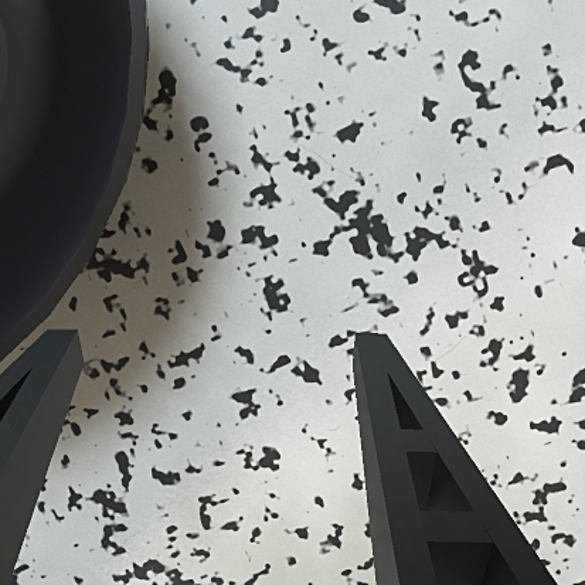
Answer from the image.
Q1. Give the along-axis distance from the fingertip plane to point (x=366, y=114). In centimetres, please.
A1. 11.6

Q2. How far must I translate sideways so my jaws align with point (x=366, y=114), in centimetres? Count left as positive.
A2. -3.5

